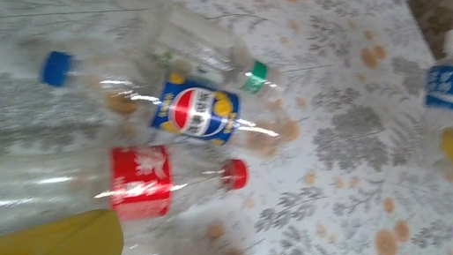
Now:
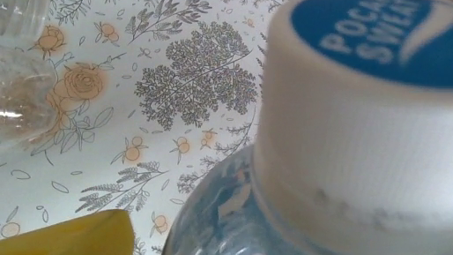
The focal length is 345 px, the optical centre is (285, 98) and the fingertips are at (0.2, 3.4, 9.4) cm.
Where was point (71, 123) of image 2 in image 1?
[280, 153]
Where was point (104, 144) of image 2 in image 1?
[294, 169]
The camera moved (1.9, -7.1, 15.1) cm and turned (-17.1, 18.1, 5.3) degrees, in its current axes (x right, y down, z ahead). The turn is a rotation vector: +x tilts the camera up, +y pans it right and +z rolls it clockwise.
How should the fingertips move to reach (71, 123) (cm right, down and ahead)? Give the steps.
Same point in image 1: (280, 153)
Lens distortion: small
Corrected for the turn = (280, 153) rotated by (17.1, -18.1, -5.3) degrees = (167, 54)
Shift in x = 167 - 71 = 96 px
Pixels from centre = 167 - 285 = -118 px
Depth = (focal length * move right - pixels from centre * move ahead) / shift = (345 * 1.9 - (-118) * 15.1) / 96 = (655.5 - (-1781.8)) / 96 = 2437.3 / 96 = 25.4 cm
Right of the camera: about -15.9 cm
Down from the camera: about 1.9 cm
Offset = (right, down, depth) - fingertips = (-15.9, 1.9, 25.4) - (0.2, 3.4, 9.4) = (-16.1, -1.5, 16.0) cm
If I closed now, would that point be between the fingertips? no
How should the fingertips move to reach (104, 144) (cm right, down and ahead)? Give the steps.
Same point in image 1: (294, 169)
Lens distortion: small
Corrected for the turn = (294, 169) rotated by (17.1, -18.1, -5.3) degrees = (184, 69)
Shift in x = 184 - 104 = 80 px
Pixels from centre = 184 - 285 = -101 px
Depth = (focal length * move right - pixels from centre * move ahead) / shift = (345 * 1.9 - (-101) * 15.1) / 80 = (655.5 - (-1525.1)) / 80 = 2180.6 / 80 = 27.3 cm
Right of the camera = (x - centre x) * depth / focal length = (104 - 285) * 27.3 / 345 = -14.3 cm
Down from the camera = (y - centre y) * depth / focal length = (144 - 98) * 27.3 / 345 = 3.6 cm
Offset = (right, down, depth) - fingertips = (-14.3, 3.6, 27.3) - (0.2, 3.4, 9.4) = (-14.5, 0.2, 17.9) cm
If I closed now, would that point be between the fingertips? no
